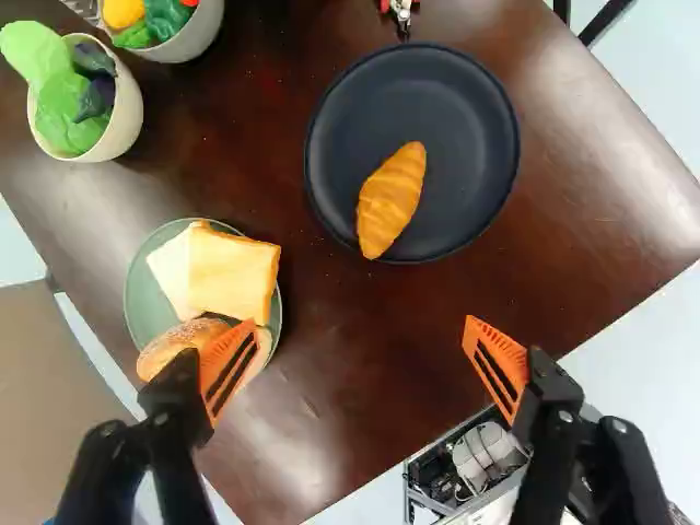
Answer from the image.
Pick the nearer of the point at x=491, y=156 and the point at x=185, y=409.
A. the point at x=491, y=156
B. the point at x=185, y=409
B.
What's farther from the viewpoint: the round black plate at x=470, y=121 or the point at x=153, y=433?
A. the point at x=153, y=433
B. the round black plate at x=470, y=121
B.
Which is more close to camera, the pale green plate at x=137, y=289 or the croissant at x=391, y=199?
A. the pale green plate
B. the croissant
B.
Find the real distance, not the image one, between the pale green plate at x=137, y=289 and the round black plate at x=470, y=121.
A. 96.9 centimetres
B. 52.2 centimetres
B.
